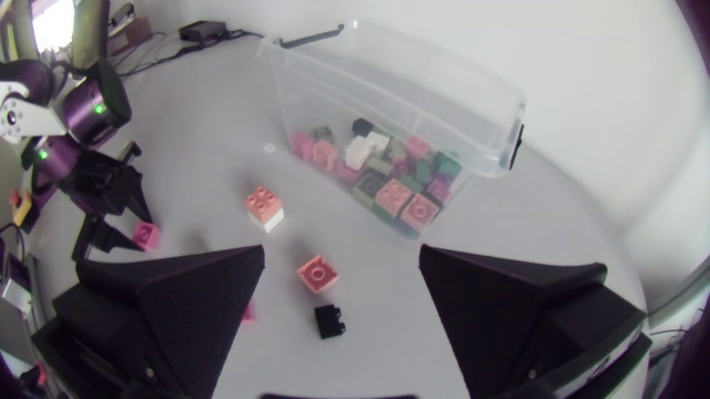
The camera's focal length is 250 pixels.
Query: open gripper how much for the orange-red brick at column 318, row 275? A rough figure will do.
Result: roughly 3 cm
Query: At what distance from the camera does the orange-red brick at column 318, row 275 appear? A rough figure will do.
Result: roughly 25 cm
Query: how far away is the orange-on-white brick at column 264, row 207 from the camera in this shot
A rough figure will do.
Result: roughly 27 cm
